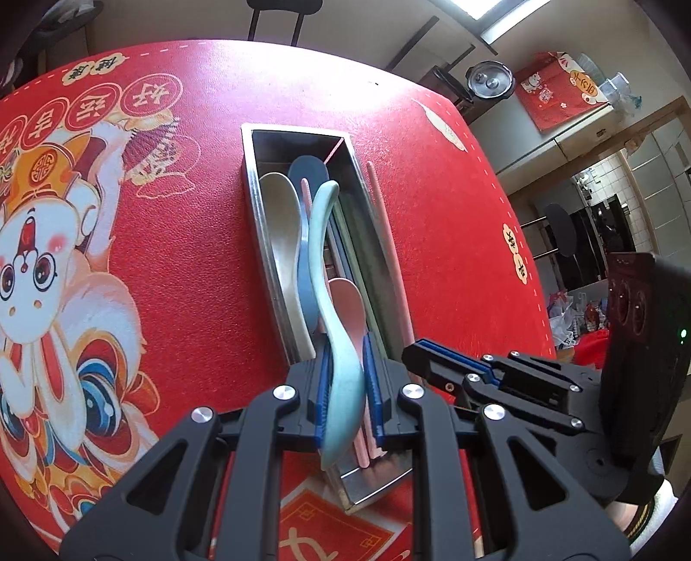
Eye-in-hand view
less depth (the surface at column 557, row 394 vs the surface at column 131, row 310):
The surface at column 557, row 394
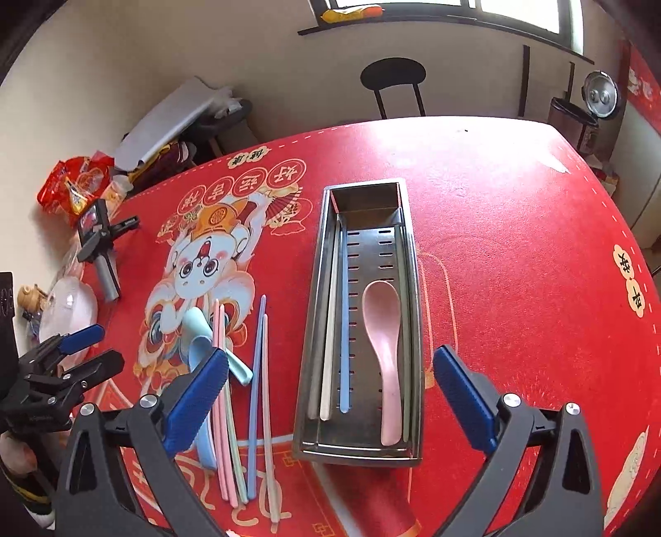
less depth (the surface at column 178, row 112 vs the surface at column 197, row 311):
The surface at column 197, row 311
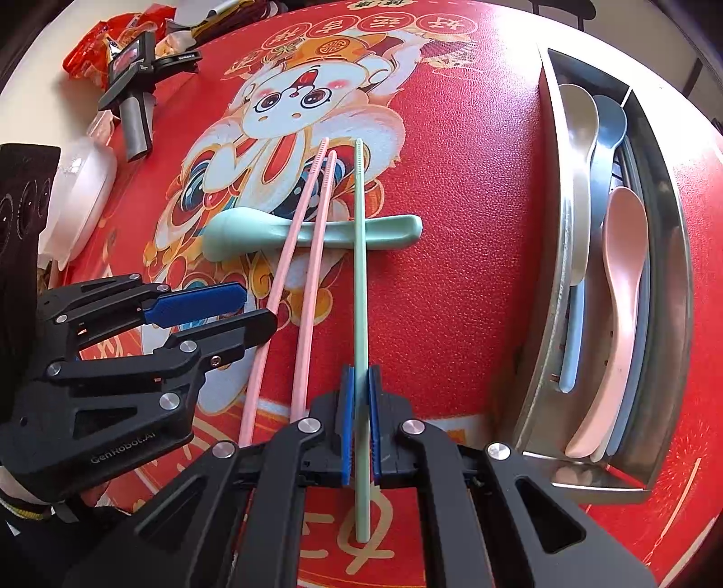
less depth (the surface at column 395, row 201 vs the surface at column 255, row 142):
The surface at column 395, row 201
